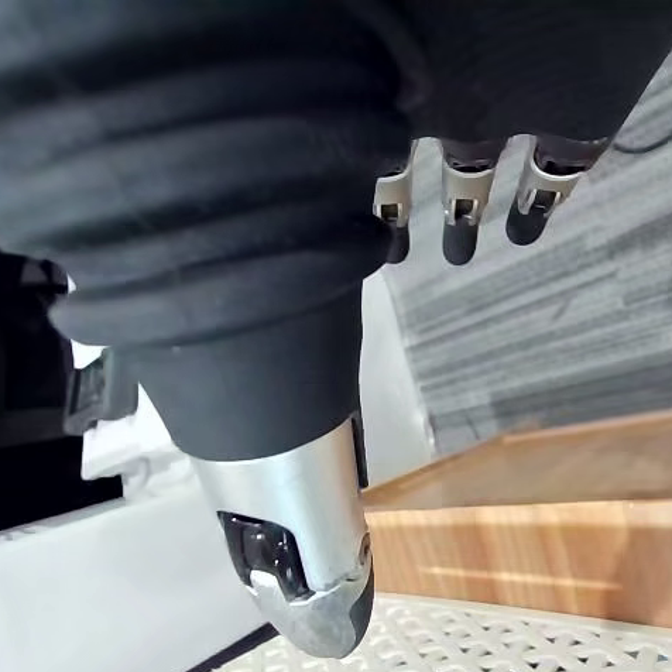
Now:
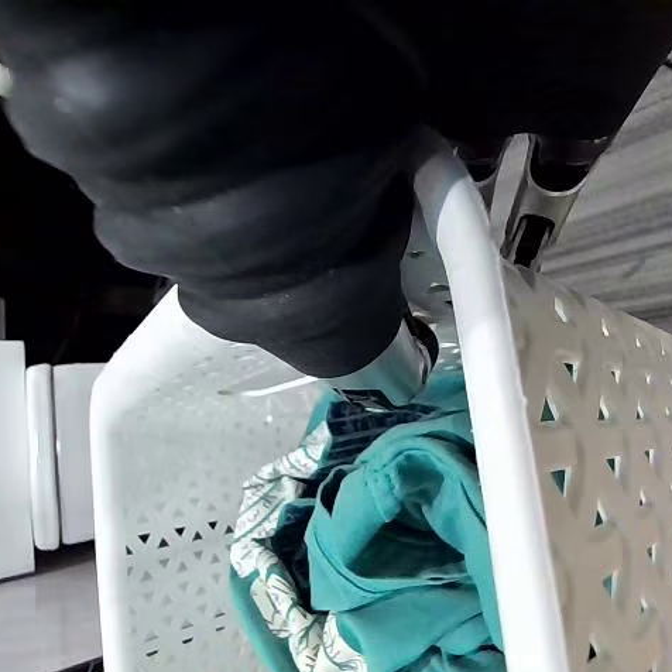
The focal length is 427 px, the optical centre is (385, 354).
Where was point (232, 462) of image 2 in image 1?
out of view
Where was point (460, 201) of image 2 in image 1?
moved
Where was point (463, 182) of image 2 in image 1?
moved
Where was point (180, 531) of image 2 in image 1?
out of view
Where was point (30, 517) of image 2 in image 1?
out of view
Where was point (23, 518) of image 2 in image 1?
out of view
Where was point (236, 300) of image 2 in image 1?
on the gripper
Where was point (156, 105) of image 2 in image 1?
on the gripper
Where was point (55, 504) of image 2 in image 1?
out of view
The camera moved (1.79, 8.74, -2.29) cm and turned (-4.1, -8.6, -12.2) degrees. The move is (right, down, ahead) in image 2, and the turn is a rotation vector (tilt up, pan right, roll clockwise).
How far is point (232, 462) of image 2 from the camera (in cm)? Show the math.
In image 1: out of view, so can't triangulate
Depth by eye ≈ 24.2 cm
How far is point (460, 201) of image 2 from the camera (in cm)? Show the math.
In image 1: it moved, so can't triangulate
Depth by eye ≈ 7.0 cm
